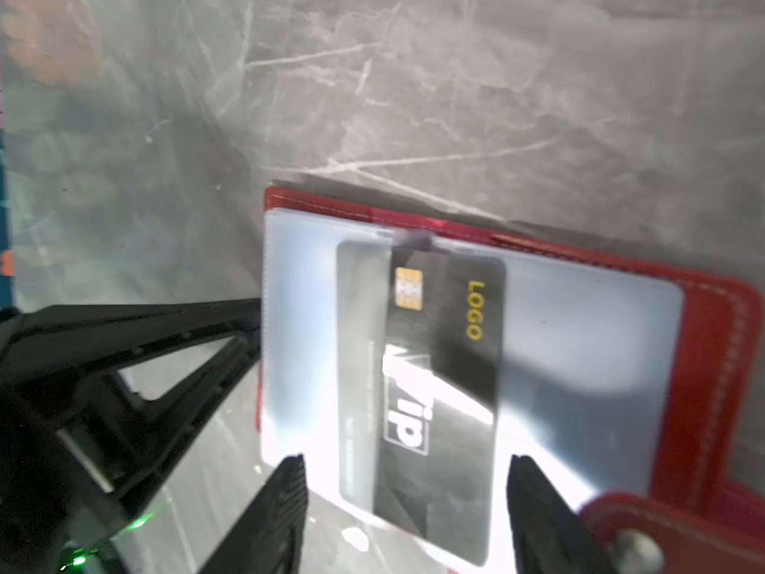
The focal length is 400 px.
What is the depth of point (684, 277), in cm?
8.7
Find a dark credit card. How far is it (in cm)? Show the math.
Location: (446, 296)
Endpoints: (428, 541), (448, 256)
Size in pixels = sqrt((448 - 428)^2 + (541 - 256)^2) = 286 px
Actual size ≈ 8.3 cm
Distance from the camera = focal length * actual size / size in pixels = 400 * 8.3 / 286 = 11.6 cm
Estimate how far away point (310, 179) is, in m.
0.152
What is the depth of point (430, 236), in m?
0.119
